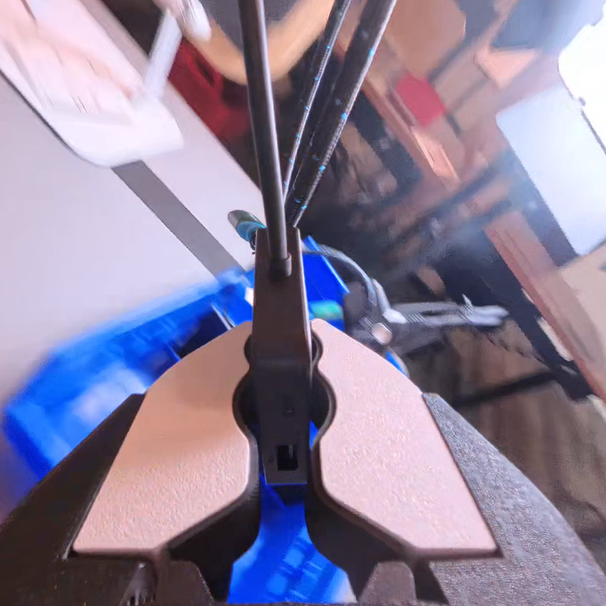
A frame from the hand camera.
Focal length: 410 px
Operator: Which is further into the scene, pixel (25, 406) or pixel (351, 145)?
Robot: Pixel (351, 145)
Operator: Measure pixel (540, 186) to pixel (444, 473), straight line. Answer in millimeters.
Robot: 486 mm
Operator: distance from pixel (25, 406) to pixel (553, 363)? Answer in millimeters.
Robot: 2003 mm
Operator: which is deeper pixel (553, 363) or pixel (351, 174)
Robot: Pixel (351, 174)
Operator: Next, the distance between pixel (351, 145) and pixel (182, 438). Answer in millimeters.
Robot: 2601 mm
